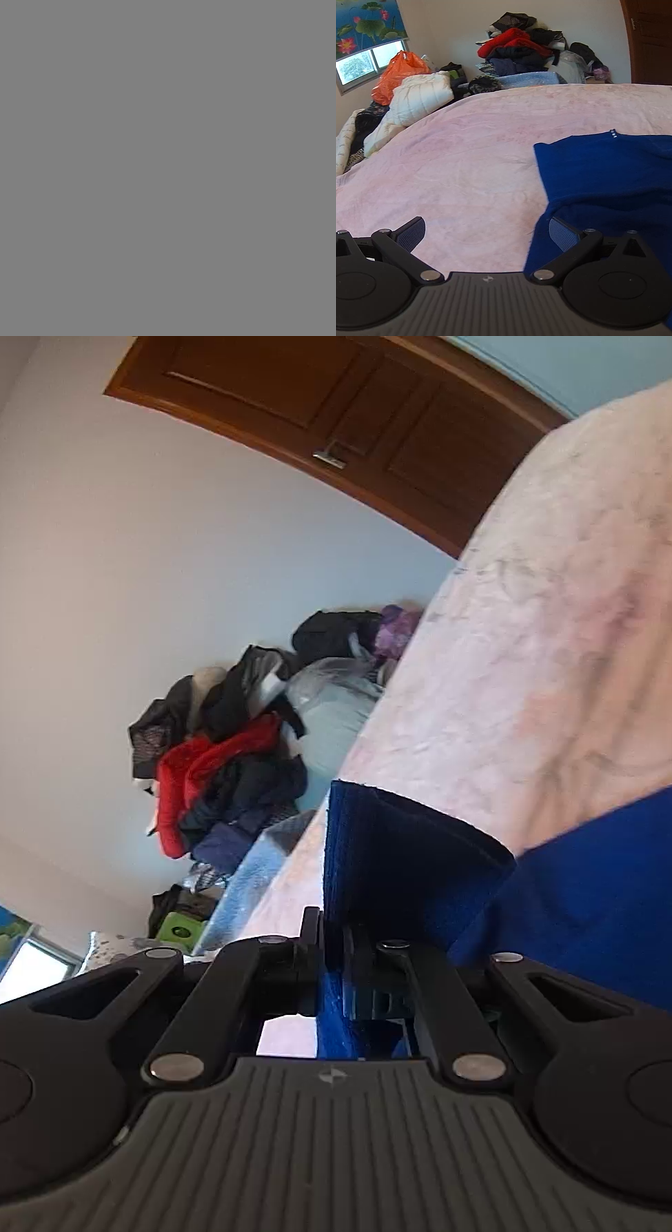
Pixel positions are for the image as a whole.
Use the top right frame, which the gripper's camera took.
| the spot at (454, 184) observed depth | 32.5 centimetres. |
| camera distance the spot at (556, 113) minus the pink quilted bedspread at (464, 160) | 9.8 centimetres. |
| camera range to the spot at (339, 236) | 7.0 centimetres. |
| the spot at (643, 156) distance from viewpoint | 26.6 centimetres. |
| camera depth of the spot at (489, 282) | 5.6 centimetres. |
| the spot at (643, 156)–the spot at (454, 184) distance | 33.0 centimetres. |
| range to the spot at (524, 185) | 29.1 centimetres. |
